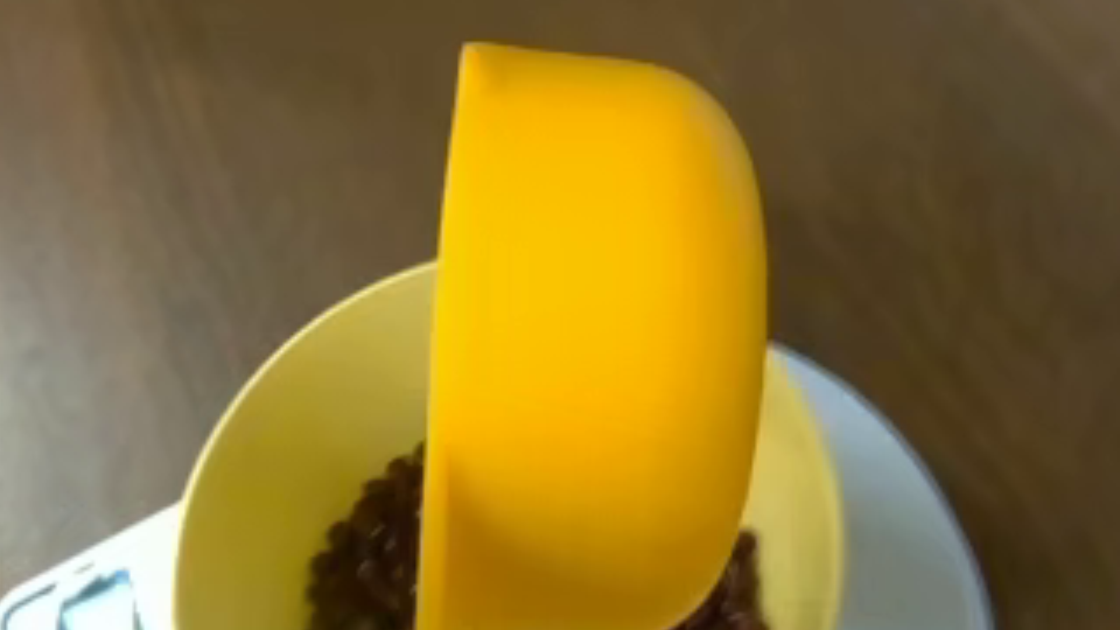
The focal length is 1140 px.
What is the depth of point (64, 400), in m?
0.346
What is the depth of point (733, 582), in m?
0.224
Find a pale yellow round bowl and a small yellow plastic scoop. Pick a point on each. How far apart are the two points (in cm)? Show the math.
Pale yellow round bowl: pixel (330, 411), depth ≈ 24.1 cm
Small yellow plastic scoop: pixel (596, 348), depth ≈ 9.5 cm
Offset in the image plane ≈ 3.9 cm
Depth offset = 24.1 - 9.5 = 14.6 cm
Straight-line distance = sqrt(offset in the image plane^2 + depth offset^2) = sqrt(3.9^2 + 14.6^2) = 15.1 cm
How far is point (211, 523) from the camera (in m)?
0.220
